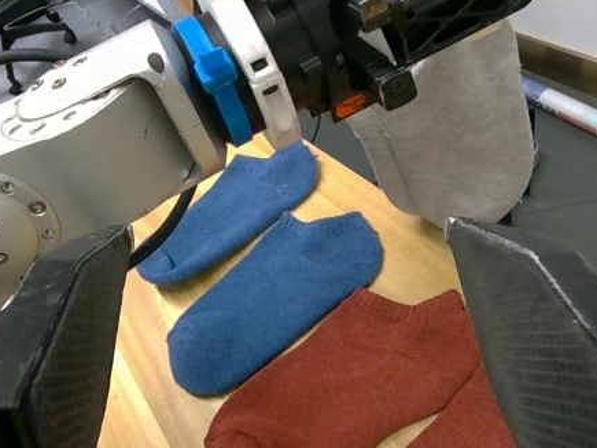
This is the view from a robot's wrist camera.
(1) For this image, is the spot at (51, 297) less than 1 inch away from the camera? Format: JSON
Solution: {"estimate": false}
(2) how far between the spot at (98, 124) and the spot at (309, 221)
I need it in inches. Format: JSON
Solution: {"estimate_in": 11.3}
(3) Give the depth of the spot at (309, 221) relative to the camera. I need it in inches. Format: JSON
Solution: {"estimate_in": 16.9}
